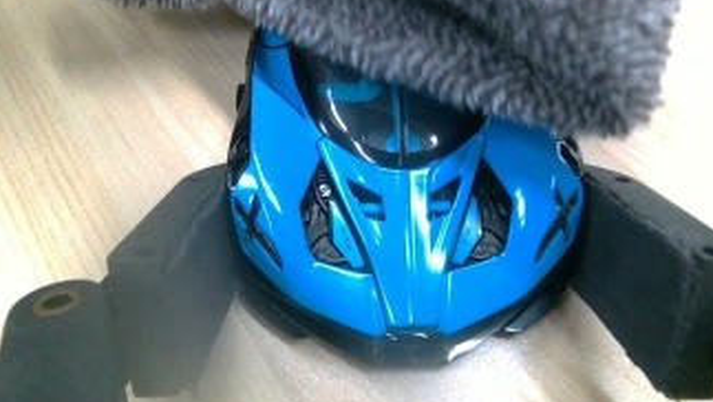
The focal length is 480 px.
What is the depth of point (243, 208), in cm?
7.8
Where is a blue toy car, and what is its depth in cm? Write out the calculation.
Position in the image: (407, 199)
Opposite edges: (229, 164), (563, 284)
Apparent span = √((563 - 229)² + (284 - 164)²) = 355 px
Physical span ≈ 6.1 cm
Depth = focal length × physical span / apparent span = 480 × 6.1 / 355 = 8.2 cm
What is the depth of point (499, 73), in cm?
8.3
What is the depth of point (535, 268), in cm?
7.7
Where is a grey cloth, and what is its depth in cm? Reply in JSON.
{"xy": [497, 5], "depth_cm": 7.6}
